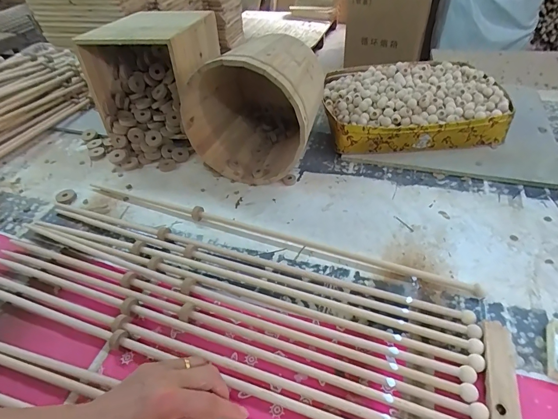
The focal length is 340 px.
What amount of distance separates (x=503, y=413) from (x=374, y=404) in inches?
4.99

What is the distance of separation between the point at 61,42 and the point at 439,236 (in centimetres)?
151.8

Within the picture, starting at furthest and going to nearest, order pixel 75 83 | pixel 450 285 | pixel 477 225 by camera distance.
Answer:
pixel 75 83 > pixel 477 225 > pixel 450 285

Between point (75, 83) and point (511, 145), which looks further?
point (75, 83)

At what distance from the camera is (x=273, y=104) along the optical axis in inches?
29.73

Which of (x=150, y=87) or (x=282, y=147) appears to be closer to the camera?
(x=282, y=147)

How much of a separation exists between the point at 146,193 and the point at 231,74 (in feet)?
0.920

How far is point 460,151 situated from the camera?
66.0cm

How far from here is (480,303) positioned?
450mm

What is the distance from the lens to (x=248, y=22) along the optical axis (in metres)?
2.563

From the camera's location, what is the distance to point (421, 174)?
642 millimetres

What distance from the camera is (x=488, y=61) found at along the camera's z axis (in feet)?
4.457

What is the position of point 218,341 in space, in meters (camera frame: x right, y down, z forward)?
(-0.077, 0.168, 0.431)

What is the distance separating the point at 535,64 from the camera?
51.05 inches

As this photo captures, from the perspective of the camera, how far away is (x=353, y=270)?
1.646 ft

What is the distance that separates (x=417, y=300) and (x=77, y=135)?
0.839 m

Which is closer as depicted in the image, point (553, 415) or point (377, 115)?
point (553, 415)

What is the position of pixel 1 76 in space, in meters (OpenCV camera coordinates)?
(-0.693, -0.331, 0.844)

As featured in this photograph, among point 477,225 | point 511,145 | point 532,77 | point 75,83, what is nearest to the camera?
point 477,225

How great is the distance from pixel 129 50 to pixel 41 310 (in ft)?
1.672

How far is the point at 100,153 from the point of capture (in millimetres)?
767

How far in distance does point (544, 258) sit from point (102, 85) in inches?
35.50

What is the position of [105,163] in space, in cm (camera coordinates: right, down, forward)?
(-38.2, -10.1, 74.6)
